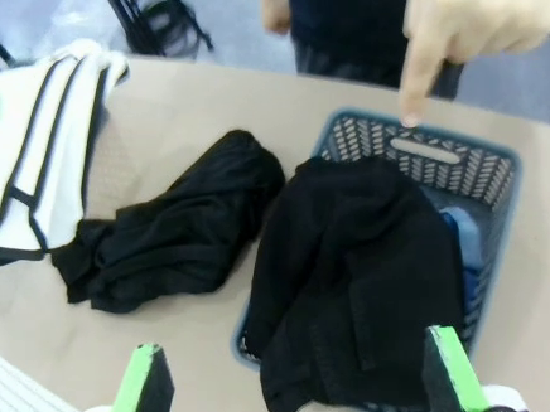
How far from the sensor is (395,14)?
667mm

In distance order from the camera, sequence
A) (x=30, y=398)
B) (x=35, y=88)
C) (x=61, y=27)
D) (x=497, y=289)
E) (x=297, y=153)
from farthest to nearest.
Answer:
(x=61, y=27) → (x=30, y=398) → (x=297, y=153) → (x=497, y=289) → (x=35, y=88)

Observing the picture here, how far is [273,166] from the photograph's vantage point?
61.3 cm

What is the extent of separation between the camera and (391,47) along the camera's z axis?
75.4 centimetres

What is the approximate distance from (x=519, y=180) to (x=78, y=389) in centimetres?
63.5

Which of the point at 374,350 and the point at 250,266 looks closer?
the point at 374,350

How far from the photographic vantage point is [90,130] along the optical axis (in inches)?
14.67

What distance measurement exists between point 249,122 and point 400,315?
1.410 feet

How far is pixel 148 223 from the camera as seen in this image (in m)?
0.604

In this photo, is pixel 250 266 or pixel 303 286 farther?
pixel 250 266

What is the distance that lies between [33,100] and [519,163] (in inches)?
18.34

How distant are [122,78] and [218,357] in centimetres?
35.8

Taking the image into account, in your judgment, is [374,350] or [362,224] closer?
[374,350]

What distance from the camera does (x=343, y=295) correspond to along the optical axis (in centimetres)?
37.4

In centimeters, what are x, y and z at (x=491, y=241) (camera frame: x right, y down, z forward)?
(23.8, 3.7, 46.9)

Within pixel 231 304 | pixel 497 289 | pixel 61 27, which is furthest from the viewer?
pixel 61 27

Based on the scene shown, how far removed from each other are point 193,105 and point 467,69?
133.8 centimetres

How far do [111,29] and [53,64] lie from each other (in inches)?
81.21

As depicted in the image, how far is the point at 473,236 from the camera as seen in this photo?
0.449 meters

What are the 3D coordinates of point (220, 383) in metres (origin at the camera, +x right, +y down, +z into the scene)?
(-0.072, 0.222, 0.548)

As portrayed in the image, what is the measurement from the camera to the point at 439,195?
0.569 m

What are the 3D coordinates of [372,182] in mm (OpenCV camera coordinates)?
(86, -22, 400)

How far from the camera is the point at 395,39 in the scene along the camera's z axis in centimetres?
73.0
